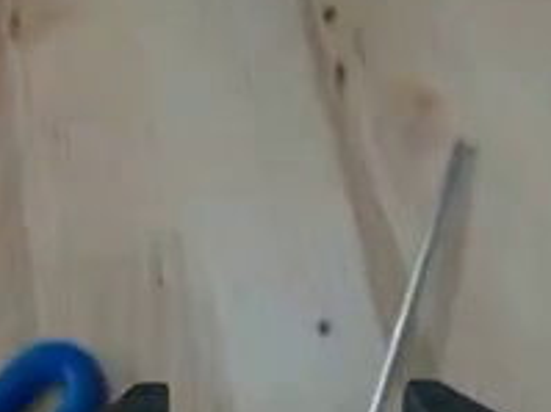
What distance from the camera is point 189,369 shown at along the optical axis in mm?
200

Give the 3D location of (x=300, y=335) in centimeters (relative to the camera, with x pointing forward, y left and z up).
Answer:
(19.9, -0.5, -2.9)

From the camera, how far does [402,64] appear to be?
234 millimetres

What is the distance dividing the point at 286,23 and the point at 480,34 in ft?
0.17

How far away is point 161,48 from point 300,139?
0.05 m

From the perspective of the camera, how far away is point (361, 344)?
196 mm

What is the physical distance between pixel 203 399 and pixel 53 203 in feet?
0.23

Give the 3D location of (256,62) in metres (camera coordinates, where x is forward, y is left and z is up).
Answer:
(0.244, 0.006, 0.038)

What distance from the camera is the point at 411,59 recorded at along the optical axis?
0.23 m

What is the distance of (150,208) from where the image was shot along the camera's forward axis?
225mm

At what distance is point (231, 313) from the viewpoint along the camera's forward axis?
206 millimetres

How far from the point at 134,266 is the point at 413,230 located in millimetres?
67

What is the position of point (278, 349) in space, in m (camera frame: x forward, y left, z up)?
(0.199, 0.000, -0.032)

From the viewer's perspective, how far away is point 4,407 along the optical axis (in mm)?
199

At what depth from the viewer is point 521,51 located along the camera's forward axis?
0.753 ft

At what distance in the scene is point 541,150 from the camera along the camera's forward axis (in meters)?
0.21

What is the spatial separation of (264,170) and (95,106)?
54 millimetres

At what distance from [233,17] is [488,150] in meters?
0.08
